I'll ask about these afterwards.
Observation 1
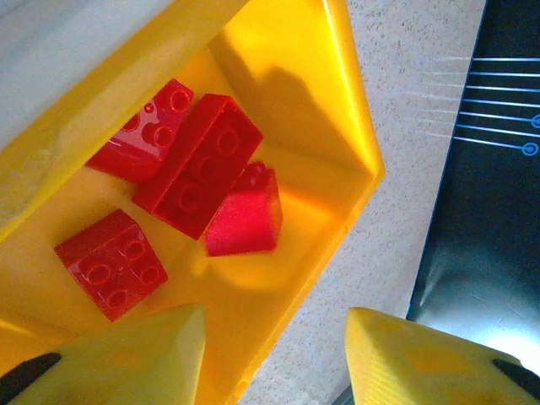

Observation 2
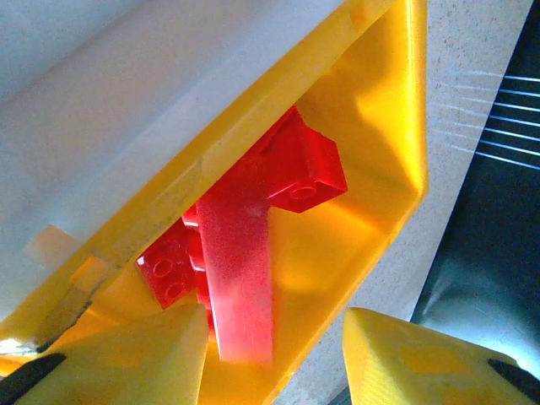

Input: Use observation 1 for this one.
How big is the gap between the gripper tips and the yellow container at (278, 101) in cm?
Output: approximately 10.7 centimetres
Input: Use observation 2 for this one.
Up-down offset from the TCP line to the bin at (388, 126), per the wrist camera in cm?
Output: up: 3.6 centimetres
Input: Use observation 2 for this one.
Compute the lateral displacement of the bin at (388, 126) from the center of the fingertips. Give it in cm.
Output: right: 5.1 centimetres
